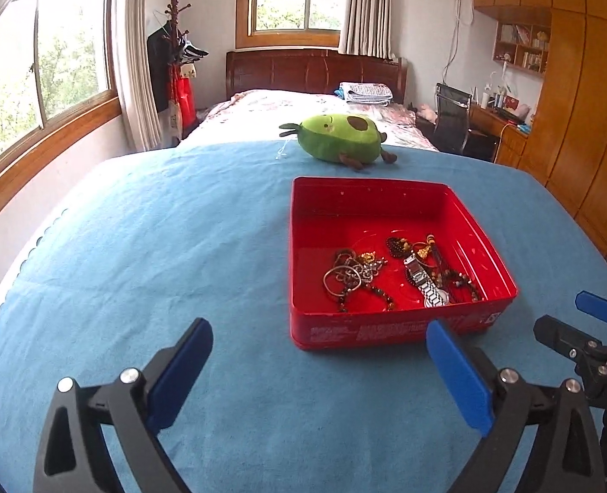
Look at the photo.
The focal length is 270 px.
[request] What depth would a depth sensor at the camera report for the point at (477, 124)?
[reply] 2.03 metres
[request] The silver metal watch @ (427, 283) is how far from the camera?
[reply] 0.31 metres
[request] Hey, which is nearer the camera, the blue cloth @ (167, 246) or the point at (193, 166)?
[reply] The blue cloth @ (167, 246)
[request] Is the distance from the camera to the point at (220, 82) greater than the distance to the point at (261, 126)?
[reply] Yep
